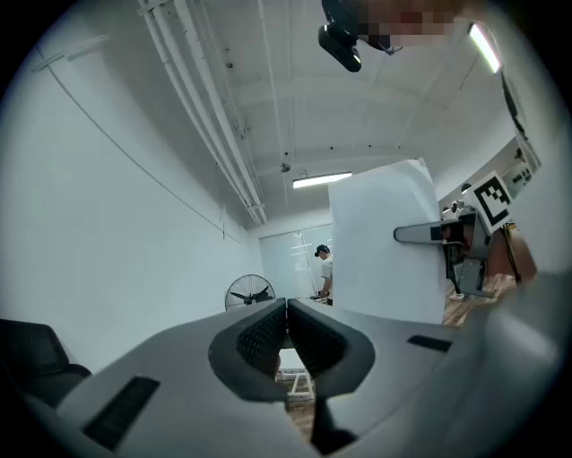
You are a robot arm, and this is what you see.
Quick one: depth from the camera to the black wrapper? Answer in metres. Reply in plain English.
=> The camera can't see the black wrapper from here.
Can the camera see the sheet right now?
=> yes
